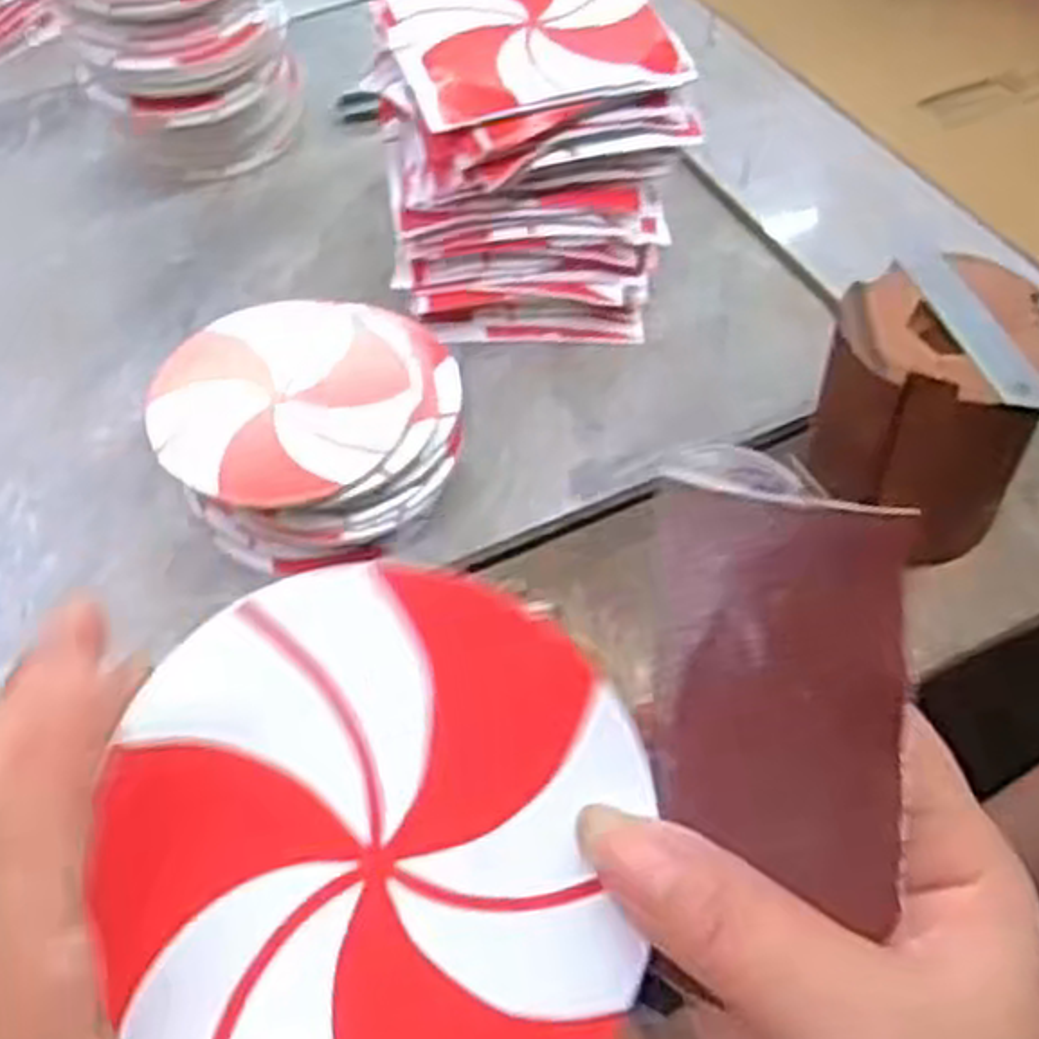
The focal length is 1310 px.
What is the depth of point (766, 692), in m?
0.218
